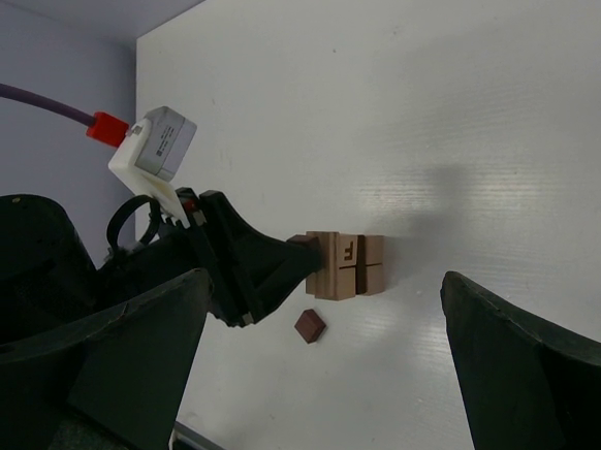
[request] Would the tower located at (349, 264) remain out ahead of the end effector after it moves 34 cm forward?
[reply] no
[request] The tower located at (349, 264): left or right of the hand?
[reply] right
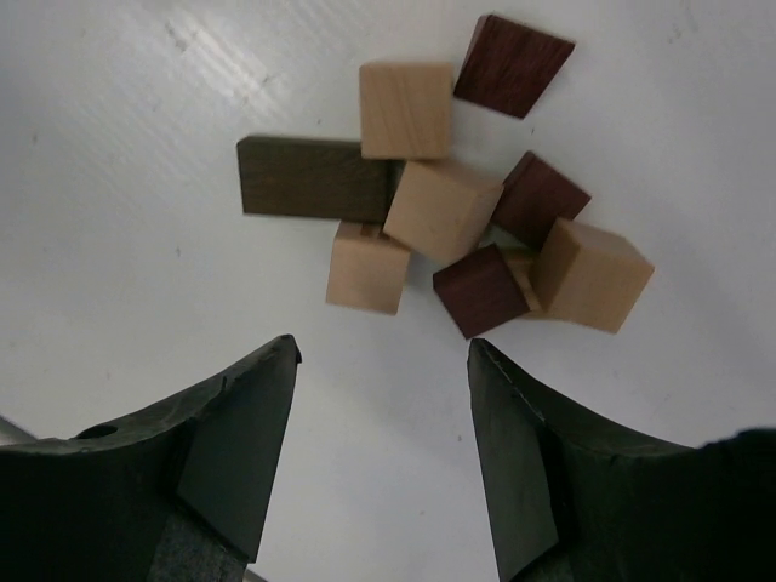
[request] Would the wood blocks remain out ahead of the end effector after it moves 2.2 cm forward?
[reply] yes
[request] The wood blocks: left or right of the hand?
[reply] right
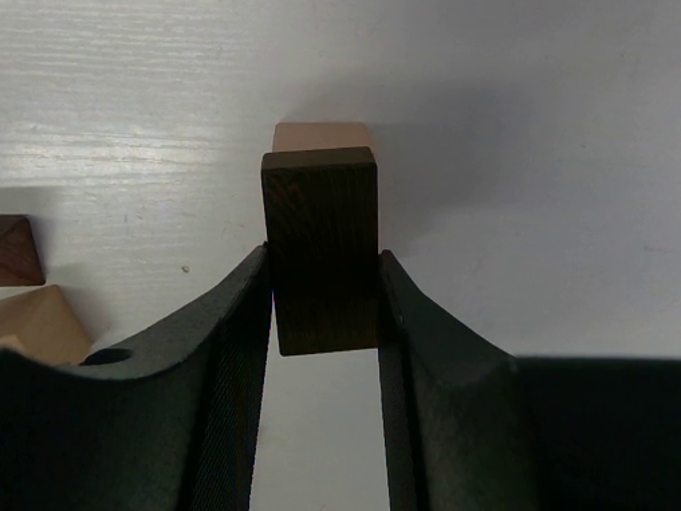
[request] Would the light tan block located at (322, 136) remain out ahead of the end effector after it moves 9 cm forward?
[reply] no
